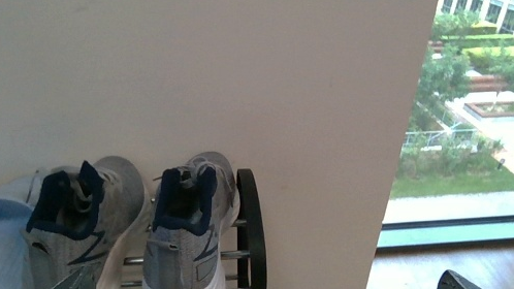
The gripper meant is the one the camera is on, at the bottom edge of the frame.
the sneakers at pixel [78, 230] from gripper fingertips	13.8 inches
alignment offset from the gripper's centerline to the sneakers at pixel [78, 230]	left by 6.4 inches; down by 6.8 inches
